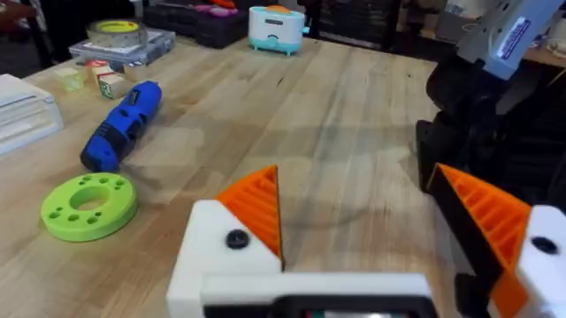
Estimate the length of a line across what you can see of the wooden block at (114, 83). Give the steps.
Physical span ≈ 4.0 cm
Edges: (114, 74), (114, 98)
Span in pixels = 98 − 74 = 24 px
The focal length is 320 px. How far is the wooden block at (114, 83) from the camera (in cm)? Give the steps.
Distance from the camera = focal length × physical span ÷ span in pixels = 320 × 4.0 ÷ 24 = 53.3 cm
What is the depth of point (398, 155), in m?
0.501
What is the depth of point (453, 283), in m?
0.326
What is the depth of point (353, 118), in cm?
58.1
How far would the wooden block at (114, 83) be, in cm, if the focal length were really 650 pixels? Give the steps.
Distance from the camera = focal length × physical span ÷ span in pixels = 650 × 4.0 ÷ 24 = 108.3 cm
